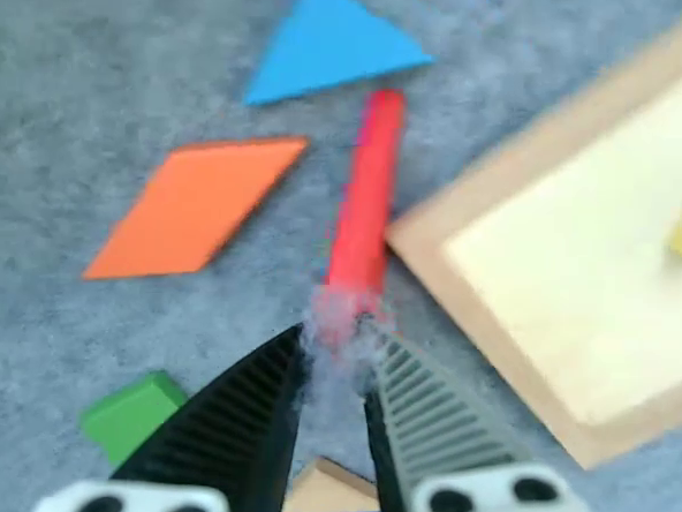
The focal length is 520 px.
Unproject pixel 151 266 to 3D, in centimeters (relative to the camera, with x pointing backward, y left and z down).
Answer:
(-14.4, 5.2, 0.3)

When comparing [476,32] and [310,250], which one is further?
[310,250]

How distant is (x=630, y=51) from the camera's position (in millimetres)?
126

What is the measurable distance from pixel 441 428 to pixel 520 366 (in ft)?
0.268

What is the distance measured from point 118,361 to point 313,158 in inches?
3.72

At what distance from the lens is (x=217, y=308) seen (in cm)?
16.2

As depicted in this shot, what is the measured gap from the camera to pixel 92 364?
0.172 m

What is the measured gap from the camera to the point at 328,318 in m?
0.115

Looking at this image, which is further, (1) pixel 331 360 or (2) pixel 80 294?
(2) pixel 80 294

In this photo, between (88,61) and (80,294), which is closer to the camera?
(88,61)

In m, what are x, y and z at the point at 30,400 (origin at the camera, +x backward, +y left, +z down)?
(-0.179, 0.106, 0.049)

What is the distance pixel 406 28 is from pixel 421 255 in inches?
2.27

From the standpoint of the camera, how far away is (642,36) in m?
0.125

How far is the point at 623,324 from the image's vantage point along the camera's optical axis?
0.161 metres

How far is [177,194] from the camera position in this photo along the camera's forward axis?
135 mm

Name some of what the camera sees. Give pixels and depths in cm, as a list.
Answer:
- tray (486, 298): 15.6 cm
- orange parallelogram (198, 205): 13.6 cm
- blue triangle (330, 44): 11.8 cm

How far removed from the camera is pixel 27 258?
15.5 cm

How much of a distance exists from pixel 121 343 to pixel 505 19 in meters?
0.144
